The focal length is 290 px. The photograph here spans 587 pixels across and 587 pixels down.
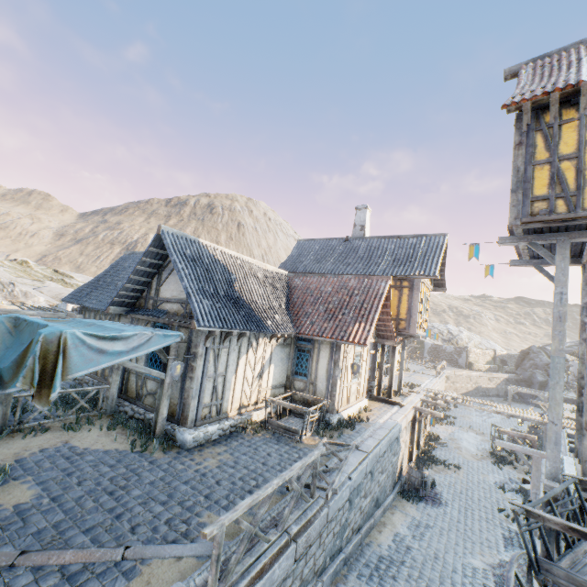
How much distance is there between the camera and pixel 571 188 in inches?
261

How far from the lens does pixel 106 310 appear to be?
10680 mm

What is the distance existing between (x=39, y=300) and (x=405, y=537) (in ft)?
77.3

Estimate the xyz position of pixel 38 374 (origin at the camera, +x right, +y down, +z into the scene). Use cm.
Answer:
(-509, 162, 585)

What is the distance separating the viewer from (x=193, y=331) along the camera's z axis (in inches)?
353

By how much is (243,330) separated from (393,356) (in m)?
10.2

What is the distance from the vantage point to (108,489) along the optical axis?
19.9ft

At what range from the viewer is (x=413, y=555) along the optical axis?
8.79 metres

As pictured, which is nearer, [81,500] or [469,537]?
[81,500]

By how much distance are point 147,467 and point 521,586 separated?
24.8 ft

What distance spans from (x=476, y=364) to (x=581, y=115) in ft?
138

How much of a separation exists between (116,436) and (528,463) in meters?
14.6

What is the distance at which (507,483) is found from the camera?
1566 centimetres

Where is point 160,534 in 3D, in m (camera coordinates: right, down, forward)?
(-2.30, 4.15, 5.06)

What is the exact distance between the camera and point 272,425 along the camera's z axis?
33.2 ft

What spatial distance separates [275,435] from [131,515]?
5.15 meters

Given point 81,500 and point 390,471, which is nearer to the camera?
point 81,500

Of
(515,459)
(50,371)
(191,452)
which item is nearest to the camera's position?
(50,371)

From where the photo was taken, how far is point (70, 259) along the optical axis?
67688 mm

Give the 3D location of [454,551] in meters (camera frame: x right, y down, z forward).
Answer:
(5.24, 8.40, 9.55)

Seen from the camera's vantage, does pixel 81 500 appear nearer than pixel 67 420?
Yes

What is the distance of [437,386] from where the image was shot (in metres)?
25.9

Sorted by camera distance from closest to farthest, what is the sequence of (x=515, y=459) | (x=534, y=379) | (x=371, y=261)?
(x=371, y=261), (x=515, y=459), (x=534, y=379)
